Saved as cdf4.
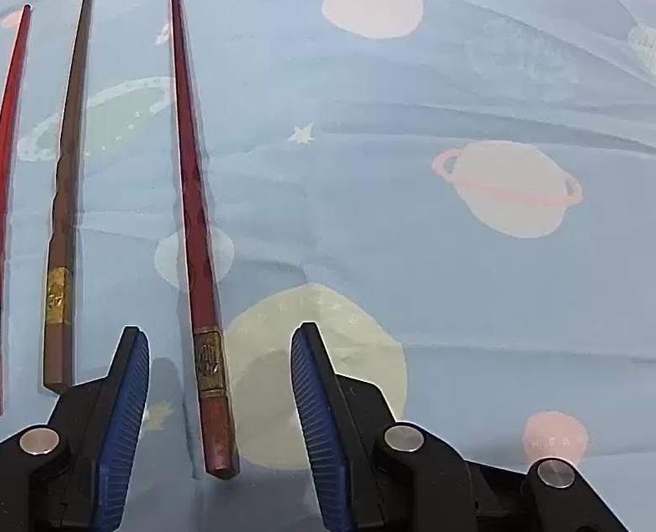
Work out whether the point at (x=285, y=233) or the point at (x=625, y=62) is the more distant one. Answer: The point at (x=625, y=62)
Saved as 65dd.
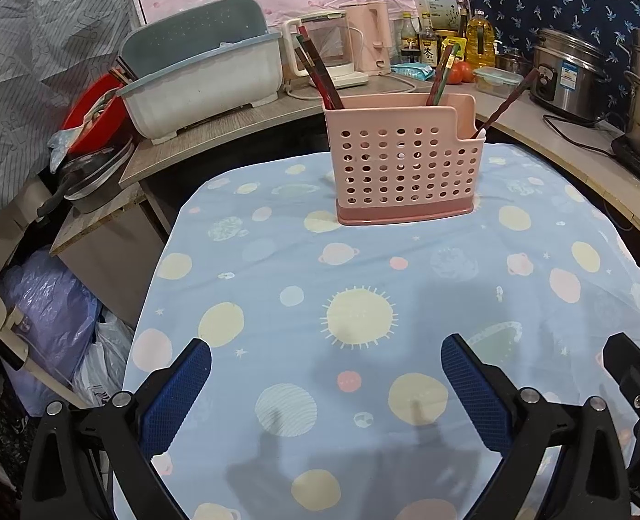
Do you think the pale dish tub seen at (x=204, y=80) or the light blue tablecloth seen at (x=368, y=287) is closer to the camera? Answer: The light blue tablecloth
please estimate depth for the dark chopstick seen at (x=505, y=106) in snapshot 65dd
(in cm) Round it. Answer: Roughly 23 cm
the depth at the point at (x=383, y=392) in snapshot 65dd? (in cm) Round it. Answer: Roughly 20 cm
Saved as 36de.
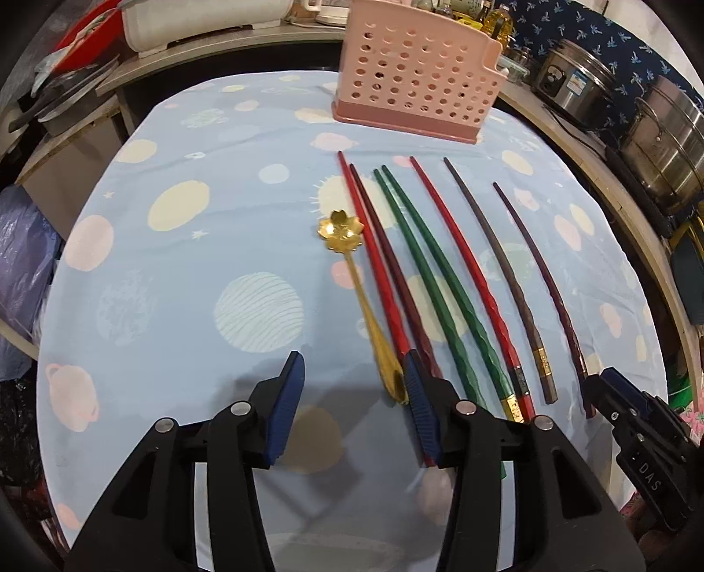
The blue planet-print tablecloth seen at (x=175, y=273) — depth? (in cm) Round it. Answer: Roughly 14 cm
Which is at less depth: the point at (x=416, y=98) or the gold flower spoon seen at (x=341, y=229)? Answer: The gold flower spoon seen at (x=341, y=229)
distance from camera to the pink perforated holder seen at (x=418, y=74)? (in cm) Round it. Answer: Roughly 21 cm
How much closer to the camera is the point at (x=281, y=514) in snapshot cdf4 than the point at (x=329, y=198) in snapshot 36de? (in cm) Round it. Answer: 7 cm
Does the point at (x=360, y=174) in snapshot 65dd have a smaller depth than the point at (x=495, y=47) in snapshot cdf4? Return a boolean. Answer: False
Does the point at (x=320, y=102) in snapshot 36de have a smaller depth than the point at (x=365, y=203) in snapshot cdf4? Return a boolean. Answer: False
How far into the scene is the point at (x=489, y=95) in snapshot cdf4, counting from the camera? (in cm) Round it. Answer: Roughly 19 cm
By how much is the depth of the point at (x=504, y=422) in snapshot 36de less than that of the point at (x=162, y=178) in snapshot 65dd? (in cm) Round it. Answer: 51 cm
